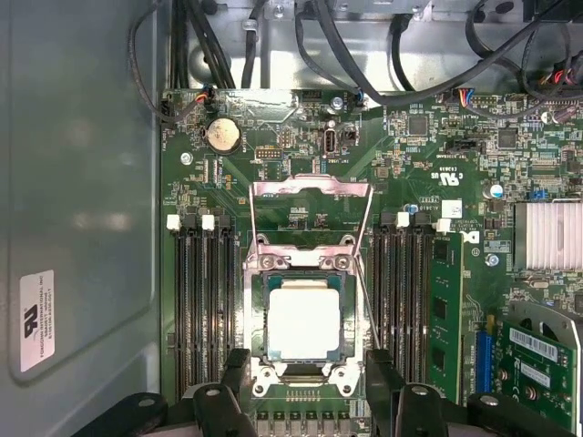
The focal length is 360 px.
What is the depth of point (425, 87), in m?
0.241
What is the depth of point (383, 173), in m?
0.227
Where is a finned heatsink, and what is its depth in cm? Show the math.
Pixel: (549, 228)
Endpoints: (548, 203), (548, 269)
Apparent size = 269 - 203 = 66 px
True size ≈ 4.0 cm
Distance from the camera = focal length · true size / apparent size = 360 · 4.0 / 66 = 21.8 cm
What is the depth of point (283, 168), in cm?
22.8
